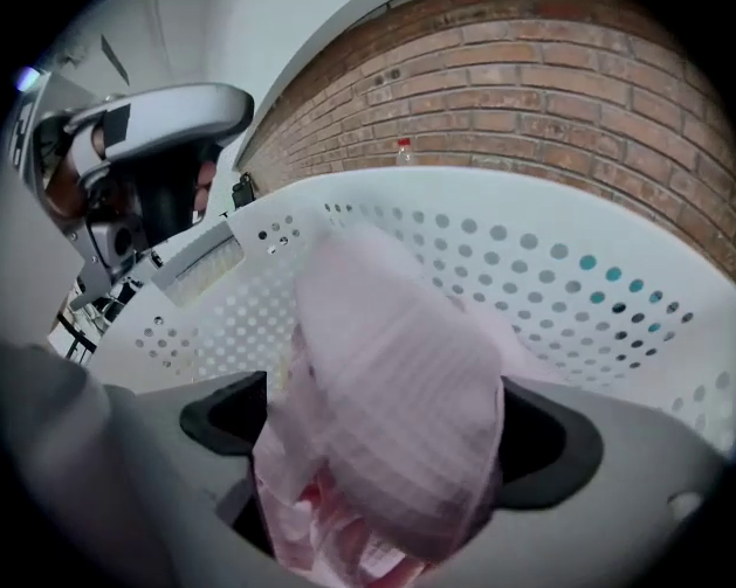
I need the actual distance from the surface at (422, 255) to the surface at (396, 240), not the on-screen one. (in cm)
2.4 cm
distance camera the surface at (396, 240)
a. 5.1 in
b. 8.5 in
a
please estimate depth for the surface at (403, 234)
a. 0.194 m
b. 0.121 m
b
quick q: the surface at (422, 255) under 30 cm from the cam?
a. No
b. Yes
b
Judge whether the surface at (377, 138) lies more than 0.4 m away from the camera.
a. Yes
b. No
a
